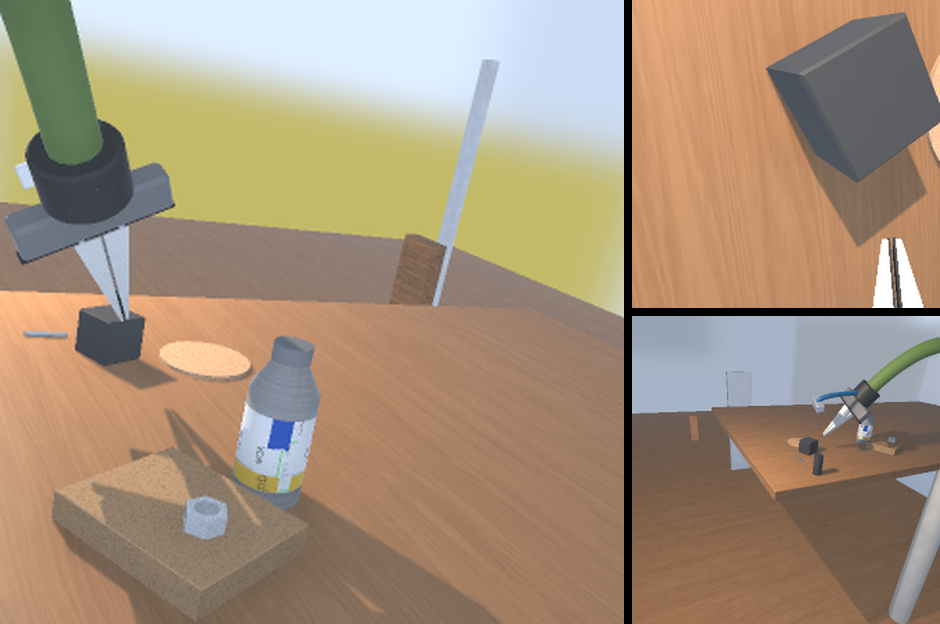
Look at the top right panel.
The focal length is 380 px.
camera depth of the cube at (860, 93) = 0.132 m
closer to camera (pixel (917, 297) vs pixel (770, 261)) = pixel (917, 297)
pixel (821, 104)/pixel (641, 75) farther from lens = pixel (641, 75)
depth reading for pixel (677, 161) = 0.168 m
